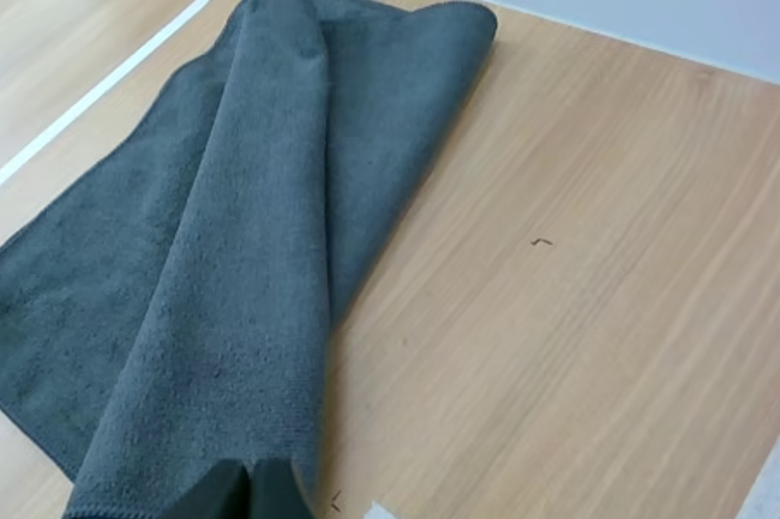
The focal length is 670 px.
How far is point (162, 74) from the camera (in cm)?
45.0
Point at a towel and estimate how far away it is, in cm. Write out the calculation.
Position in the image: (240, 233)
Edge pixels: (49, 456), (494, 18)
Size in pixels = √((494 − 49)² + (456 − 18)²) = 624 px
True size ≈ 33.5 cm
Depth = focal length × true size / size in pixels = 670 × 33.5 / 624 = 36.0 cm
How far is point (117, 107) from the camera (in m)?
0.44
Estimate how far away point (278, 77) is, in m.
0.38
